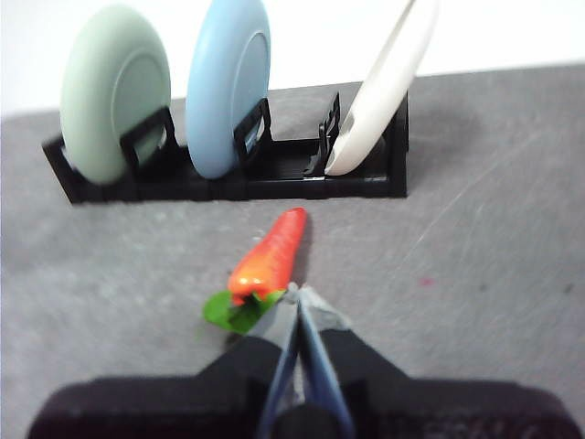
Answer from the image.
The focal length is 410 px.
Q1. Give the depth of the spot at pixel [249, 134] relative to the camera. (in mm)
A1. About 453 millimetres.

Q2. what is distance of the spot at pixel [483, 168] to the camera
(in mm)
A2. About 423 millimetres.

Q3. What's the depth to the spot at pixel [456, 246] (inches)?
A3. About 13.0 inches.

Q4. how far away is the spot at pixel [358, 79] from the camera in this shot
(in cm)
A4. About 74.0 centimetres.

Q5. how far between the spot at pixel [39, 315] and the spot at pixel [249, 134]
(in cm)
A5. About 26.0 centimetres.

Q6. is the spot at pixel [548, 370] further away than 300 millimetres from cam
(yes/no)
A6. No.

